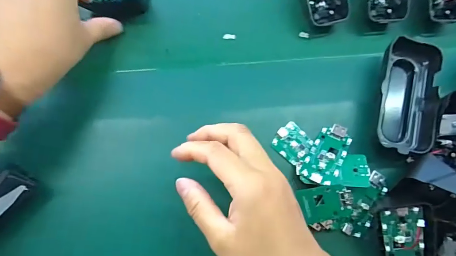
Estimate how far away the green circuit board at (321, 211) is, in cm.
27.6
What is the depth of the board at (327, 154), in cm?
28.7
